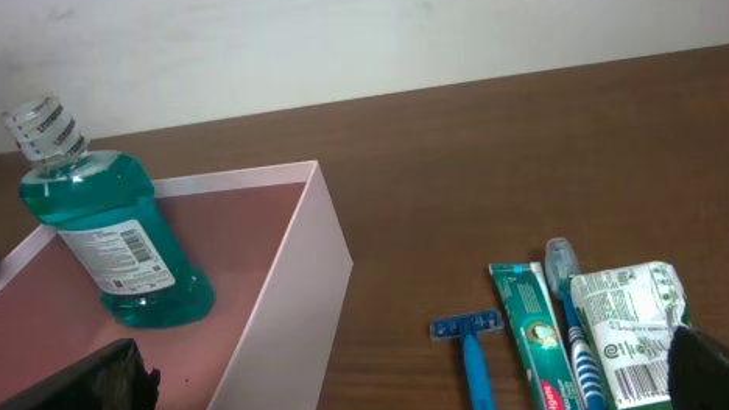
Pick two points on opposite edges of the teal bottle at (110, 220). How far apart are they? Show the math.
Real size ≈ 17.3 cm
Edge pixels: (22, 106), (189, 322)
Size in the image = √((189 − 22)² + (322 − 106)²) = 273 px
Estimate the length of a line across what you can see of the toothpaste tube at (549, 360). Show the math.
Real size ≈ 2.1 cm
Edge pixels: (526, 368), (566, 355)
Size in the image = √((566 − 526)² + (368 − 355)²) = 42 px
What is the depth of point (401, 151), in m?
0.508
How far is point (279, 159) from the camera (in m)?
0.553
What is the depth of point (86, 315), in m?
0.366
